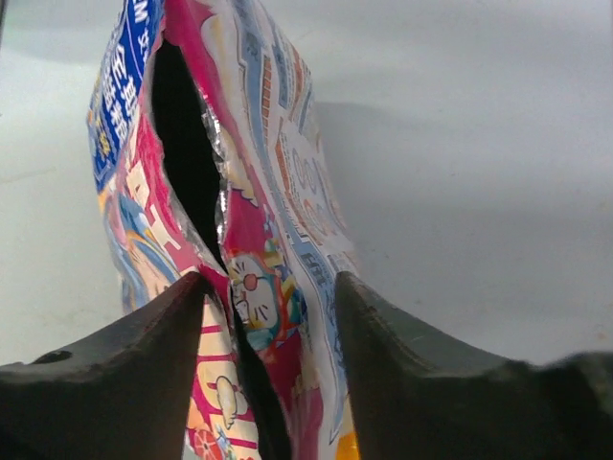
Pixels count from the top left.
i need the depth for pixel (x=65, y=172)
Answer in inches. Roughly is fine. Digits only. -> 15
Who is nearer to the camera, pixel (x=63, y=296) or pixel (x=457, y=52)? -> pixel (x=63, y=296)
Find the depth of pixel (x=531, y=24). Answer in inches. Roughly is fine. Digits only. -> 20
